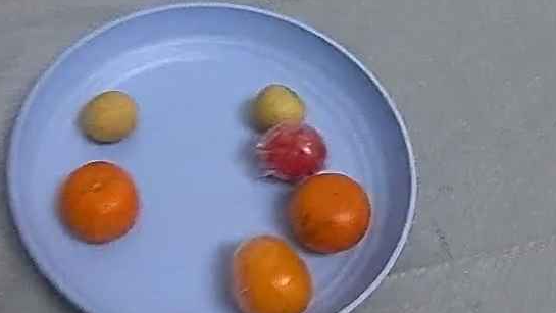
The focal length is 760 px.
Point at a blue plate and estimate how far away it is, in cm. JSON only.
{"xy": [194, 66], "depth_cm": 40.9}
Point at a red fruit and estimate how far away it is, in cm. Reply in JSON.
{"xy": [290, 153], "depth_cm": 37.0}
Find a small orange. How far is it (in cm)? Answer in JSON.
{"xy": [330, 213], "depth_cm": 34.9}
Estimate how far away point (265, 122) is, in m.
0.39
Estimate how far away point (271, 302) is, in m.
0.33
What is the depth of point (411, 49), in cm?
44.4
